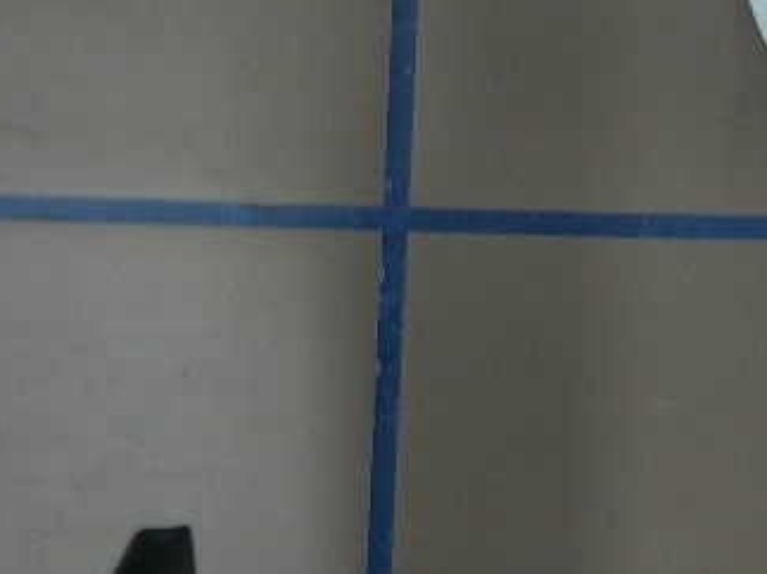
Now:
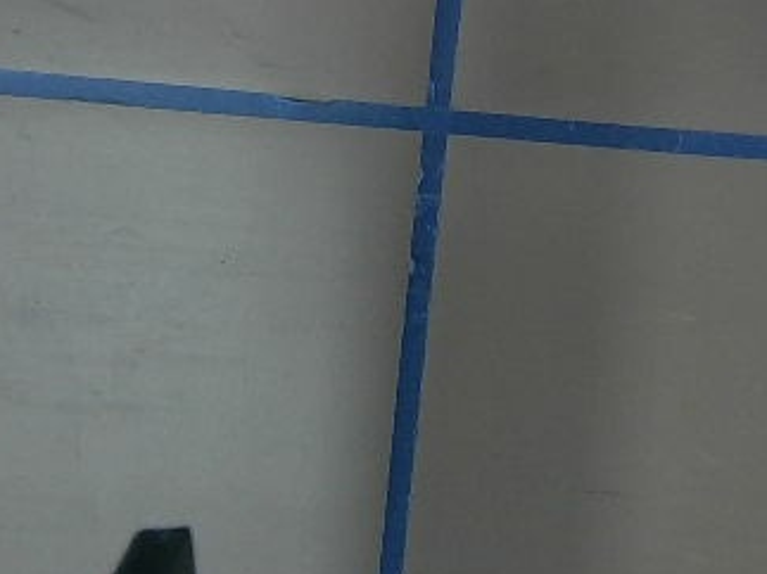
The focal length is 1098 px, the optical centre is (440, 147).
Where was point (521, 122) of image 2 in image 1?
[482, 216]
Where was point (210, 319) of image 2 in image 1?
[174, 435]
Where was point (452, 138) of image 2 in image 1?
[412, 235]
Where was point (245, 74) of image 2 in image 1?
[197, 184]
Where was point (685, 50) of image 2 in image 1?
[644, 134]
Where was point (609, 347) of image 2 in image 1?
[586, 440]
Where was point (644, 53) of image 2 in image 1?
[603, 139]
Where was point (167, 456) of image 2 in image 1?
out of view
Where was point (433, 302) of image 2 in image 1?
[403, 404]
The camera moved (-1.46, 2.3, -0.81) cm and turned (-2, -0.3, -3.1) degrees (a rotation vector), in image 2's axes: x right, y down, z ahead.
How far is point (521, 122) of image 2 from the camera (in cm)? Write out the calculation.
Same point in image 1: (482, 216)
Lens distortion: small
With the camera's turn undone = (482, 216) rotated by (2, 0.3, 3.1) degrees = (485, 180)
Parallax in y = 180 - 122 = 58 px
Pixels from centre = 180 - 147 = 33 px
Depth = (focal length · move down - pixels from centre · move ahead) / parallax = (1098 · 2.3 - 33 · (-0.81)) / 58 = (2525.4 - (-26.73)) / 58 = 2552.13 / 58 = 44.0 cm
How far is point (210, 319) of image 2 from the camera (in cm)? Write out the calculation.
Same point in image 1: (174, 435)
Lens distortion: small
With the camera's turn undone = (174, 435) rotated by (2, 0.3, 3.1) degrees = (168, 380)
Parallax in y = 380 - 319 = 61 px
Pixels from centre = 380 - 147 = 233 px
Depth = (focal length · move down - pixels from centre · move ahead) / parallax = (1098 · 2.3 - 233 · (-0.81)) / 61 = (2525.4 - (-188.73)) / 61 = 2714.13 / 61 = 44.5 cm
